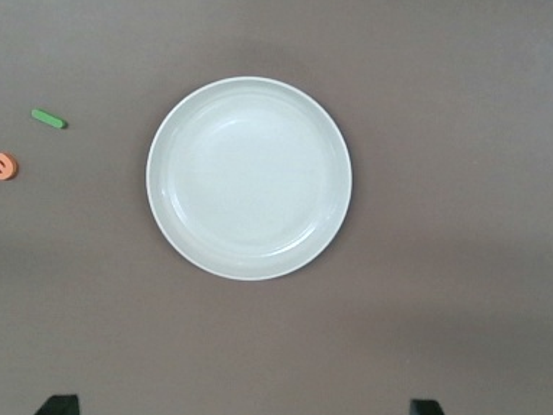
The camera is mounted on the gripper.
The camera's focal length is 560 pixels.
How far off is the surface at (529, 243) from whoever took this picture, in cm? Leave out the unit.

56.6

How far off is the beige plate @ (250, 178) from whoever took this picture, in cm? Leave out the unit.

56.1

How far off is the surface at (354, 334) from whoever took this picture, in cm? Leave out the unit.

59.1

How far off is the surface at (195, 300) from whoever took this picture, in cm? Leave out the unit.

59.1

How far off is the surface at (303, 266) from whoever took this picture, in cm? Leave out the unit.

58.0

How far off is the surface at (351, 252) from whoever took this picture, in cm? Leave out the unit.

57.5

